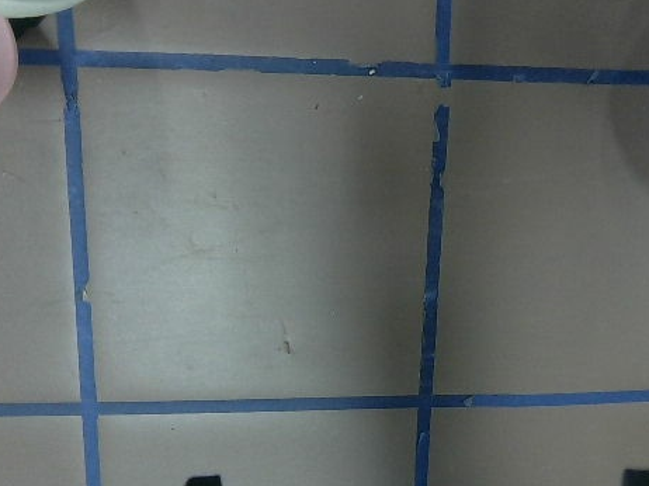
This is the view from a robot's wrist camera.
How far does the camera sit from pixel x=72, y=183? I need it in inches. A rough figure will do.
17 in.
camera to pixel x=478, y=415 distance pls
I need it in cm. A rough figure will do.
49 cm.
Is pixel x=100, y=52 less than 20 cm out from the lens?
No.
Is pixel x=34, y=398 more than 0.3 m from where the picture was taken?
Yes.
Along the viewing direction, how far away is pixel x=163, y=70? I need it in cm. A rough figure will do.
43 cm.
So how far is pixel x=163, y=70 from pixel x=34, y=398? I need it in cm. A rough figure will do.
24 cm.
